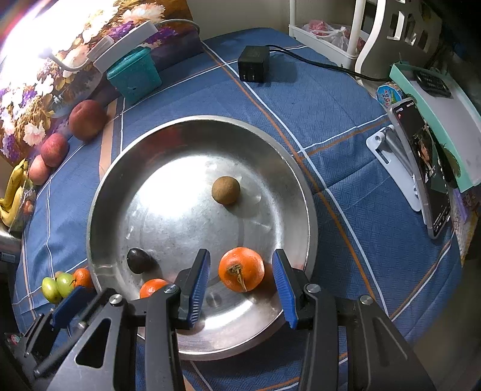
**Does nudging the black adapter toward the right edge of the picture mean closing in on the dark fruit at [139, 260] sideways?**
no

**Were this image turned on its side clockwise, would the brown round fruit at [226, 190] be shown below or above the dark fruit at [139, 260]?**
below

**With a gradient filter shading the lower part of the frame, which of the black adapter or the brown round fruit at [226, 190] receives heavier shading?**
the brown round fruit

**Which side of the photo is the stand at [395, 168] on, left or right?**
right

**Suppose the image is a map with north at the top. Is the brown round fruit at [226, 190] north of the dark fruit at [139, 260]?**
yes

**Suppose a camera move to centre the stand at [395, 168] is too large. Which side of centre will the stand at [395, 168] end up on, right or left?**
left

